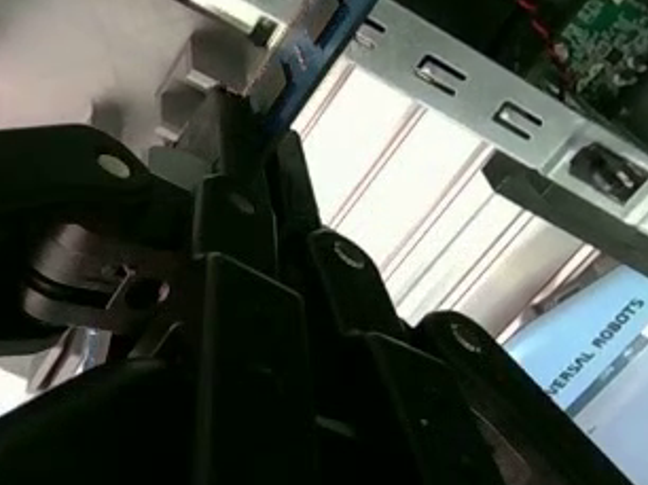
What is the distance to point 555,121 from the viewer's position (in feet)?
0.659

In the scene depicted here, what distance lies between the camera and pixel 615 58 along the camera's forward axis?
0.366 meters

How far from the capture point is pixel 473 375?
0.123 metres

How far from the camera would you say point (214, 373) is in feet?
0.274

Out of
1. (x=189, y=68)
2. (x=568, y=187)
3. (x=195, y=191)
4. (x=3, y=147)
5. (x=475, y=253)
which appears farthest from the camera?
(x=475, y=253)

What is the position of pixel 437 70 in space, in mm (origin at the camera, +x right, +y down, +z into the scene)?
(24, -38, 190)

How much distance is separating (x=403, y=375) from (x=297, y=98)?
0.066 m

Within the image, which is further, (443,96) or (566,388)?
(566,388)

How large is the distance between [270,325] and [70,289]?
0.101ft

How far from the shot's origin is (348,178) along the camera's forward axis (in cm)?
39.6

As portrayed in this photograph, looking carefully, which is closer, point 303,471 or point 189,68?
point 303,471

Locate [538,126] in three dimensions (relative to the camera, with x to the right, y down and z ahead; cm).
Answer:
(4.8, -2.7, 20.0)

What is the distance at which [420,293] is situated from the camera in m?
0.438

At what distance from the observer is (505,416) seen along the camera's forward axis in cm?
11.8

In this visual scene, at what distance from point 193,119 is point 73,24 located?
0.203 m

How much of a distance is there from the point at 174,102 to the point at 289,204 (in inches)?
8.25

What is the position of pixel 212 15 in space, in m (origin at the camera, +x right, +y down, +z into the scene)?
(-0.046, -0.095, 0.345)

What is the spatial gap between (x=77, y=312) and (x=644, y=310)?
359 millimetres

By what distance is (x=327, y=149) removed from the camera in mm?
386

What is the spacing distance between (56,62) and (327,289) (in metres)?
0.261

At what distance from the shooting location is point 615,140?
0.206 m

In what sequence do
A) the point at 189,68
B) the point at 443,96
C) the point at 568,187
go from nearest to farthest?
the point at 443,96 < the point at 568,187 < the point at 189,68

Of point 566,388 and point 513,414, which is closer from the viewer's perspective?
point 513,414
